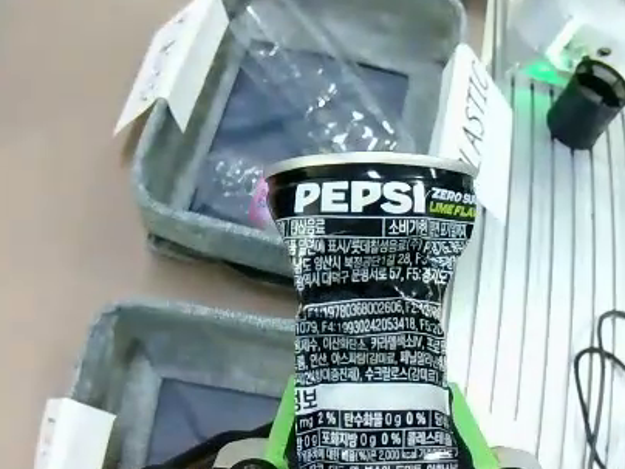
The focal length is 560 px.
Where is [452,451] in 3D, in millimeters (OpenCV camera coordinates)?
(32, 49, 117)

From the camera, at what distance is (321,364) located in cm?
12.6

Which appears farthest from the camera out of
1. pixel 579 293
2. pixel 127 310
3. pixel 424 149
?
pixel 579 293

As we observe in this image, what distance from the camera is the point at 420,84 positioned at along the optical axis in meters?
0.531

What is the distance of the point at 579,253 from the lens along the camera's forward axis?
64.2cm

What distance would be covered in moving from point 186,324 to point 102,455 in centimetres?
10.8

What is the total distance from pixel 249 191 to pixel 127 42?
0.768 feet

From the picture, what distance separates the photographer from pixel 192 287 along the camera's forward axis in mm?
448

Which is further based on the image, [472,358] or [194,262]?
[472,358]

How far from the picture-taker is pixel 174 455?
0.385 metres

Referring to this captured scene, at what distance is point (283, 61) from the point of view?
0.532 metres

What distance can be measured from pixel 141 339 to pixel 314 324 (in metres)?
0.298

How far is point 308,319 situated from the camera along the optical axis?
0.131m

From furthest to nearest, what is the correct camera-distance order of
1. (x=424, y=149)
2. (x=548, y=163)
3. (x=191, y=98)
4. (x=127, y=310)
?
(x=548, y=163)
(x=424, y=149)
(x=191, y=98)
(x=127, y=310)

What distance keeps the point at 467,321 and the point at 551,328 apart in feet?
0.340

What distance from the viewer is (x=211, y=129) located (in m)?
0.500

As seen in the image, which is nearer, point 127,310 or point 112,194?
point 127,310

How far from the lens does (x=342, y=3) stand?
1.701 feet

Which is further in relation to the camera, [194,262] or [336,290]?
[194,262]

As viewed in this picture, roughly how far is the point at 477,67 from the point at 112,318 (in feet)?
1.156

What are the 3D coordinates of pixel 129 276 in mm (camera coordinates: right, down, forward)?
(-152, 33, 448)

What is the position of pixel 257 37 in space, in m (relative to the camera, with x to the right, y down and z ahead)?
(-0.056, -0.198, 0.542)

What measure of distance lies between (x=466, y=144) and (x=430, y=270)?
31.0cm
